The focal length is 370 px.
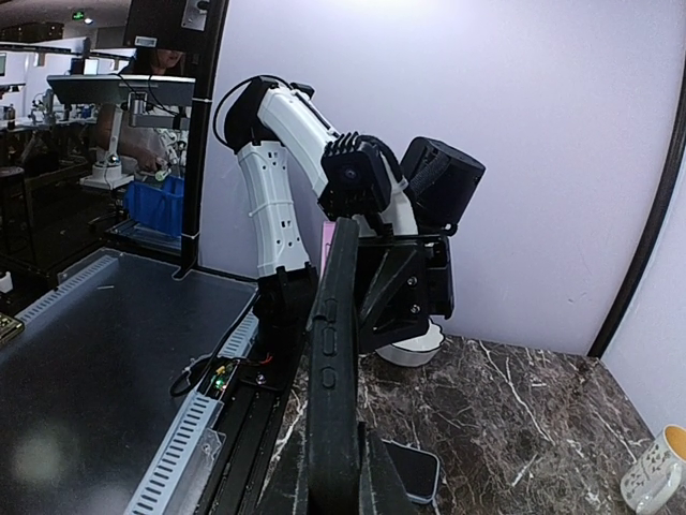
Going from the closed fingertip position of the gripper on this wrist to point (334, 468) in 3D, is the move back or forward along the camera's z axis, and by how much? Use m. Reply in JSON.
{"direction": "back", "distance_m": 0.023}

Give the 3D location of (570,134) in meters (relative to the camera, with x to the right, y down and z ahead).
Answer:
(0.476, -0.247, 0.601)

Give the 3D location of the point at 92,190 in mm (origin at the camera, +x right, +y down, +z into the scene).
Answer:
(-825, -232, 1063)

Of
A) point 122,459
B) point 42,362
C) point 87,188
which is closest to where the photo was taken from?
point 122,459

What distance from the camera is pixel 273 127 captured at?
1.481 ft

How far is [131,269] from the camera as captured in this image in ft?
2.304

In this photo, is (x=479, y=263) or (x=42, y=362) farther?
(x=479, y=263)

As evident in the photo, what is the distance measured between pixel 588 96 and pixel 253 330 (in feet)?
2.610

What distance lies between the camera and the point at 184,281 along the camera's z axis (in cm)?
71.2

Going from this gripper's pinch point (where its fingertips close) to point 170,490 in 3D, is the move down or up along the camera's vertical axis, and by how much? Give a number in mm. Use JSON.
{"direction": "down", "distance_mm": 196}

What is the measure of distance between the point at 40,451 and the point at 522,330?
0.915 metres

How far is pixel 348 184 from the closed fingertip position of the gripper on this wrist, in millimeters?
176

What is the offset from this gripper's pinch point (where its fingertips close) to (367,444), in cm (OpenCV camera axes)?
(0.8, -0.8, -1.5)

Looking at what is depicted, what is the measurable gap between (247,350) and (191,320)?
4.79 inches

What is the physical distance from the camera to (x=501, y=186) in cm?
65.7

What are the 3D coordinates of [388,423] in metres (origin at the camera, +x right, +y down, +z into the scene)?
(0.078, 0.231, 0.477)

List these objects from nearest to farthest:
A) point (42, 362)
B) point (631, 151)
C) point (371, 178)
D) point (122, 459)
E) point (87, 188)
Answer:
point (371, 178)
point (122, 459)
point (42, 362)
point (631, 151)
point (87, 188)

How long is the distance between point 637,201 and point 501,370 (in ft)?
1.651

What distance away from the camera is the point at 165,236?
866 mm

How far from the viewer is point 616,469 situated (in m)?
0.399

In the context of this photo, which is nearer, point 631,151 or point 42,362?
point 42,362

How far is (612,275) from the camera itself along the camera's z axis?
0.695 meters

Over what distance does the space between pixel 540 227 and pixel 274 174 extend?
54.3 centimetres

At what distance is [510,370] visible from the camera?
0.634 metres

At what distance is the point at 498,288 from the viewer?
734 millimetres

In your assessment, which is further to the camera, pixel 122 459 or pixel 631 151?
pixel 631 151

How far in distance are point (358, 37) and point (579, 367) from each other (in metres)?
0.823
